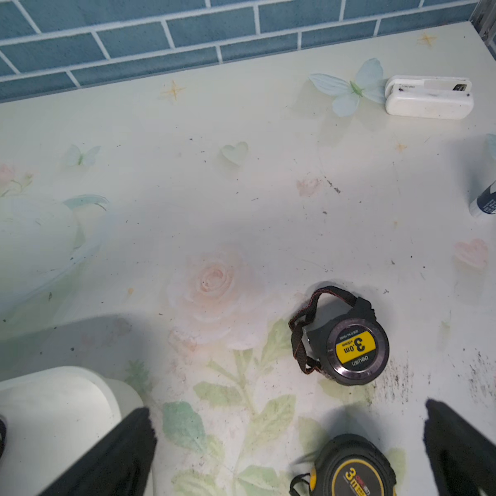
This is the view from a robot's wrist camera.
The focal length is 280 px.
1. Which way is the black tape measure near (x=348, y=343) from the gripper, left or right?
That's right.
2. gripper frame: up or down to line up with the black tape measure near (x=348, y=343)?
Move down.
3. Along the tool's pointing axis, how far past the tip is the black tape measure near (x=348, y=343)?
About 0.123 m.
